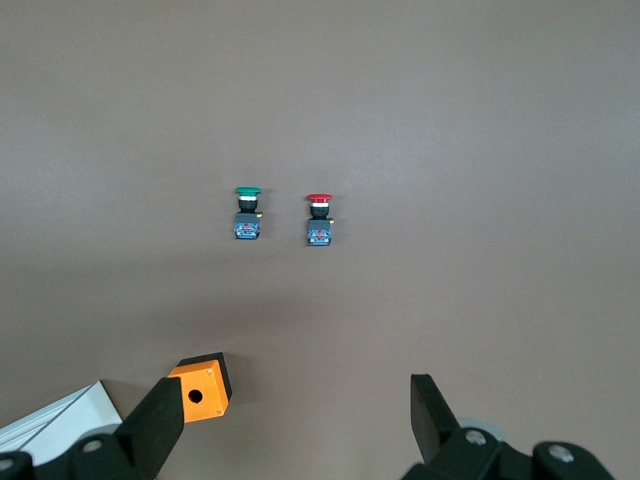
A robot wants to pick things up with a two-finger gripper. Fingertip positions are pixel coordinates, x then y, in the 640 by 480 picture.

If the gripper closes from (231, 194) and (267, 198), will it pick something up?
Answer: Yes

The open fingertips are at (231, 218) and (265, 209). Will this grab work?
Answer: Yes

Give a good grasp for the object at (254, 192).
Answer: [[231, 212], [268, 214]]

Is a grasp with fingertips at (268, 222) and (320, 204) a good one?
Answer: No

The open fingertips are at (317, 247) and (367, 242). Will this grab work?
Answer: No

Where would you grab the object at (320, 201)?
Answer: [[303, 218], [338, 220]]

